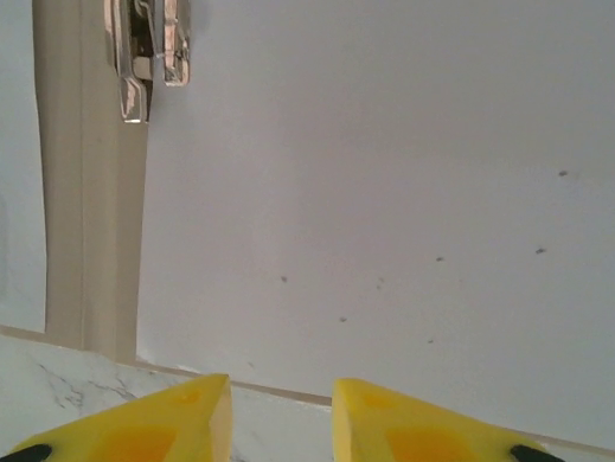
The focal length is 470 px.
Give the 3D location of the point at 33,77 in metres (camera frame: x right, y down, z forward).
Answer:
(-0.116, -0.065, 0.188)

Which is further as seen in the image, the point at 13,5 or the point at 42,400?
the point at 42,400

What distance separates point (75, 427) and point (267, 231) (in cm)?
11.5

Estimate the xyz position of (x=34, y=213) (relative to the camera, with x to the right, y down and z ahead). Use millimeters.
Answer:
(-122, -8, 200)

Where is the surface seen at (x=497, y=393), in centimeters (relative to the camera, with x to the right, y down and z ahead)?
(6.7, 5.8, 17.0)

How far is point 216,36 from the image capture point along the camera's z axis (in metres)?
0.17

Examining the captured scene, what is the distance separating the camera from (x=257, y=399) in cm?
19.2

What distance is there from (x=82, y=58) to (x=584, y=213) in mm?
194

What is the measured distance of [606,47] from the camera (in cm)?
14.5

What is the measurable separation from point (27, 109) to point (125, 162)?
0.05 meters

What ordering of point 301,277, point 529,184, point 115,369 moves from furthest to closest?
point 115,369, point 301,277, point 529,184

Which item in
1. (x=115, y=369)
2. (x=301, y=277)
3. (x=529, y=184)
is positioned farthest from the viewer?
(x=115, y=369)

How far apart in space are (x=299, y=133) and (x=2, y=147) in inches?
5.34

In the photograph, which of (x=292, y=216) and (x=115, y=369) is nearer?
(x=292, y=216)

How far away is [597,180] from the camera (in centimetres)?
15.2

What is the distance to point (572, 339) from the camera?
16.2 centimetres

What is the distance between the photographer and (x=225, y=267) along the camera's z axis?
7.26 inches

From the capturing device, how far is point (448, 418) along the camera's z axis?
0.07 m

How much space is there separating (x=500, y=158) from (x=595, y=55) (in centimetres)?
4.0

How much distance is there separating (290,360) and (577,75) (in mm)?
140

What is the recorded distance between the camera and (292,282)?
18.0 centimetres

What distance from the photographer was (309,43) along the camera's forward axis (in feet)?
0.53
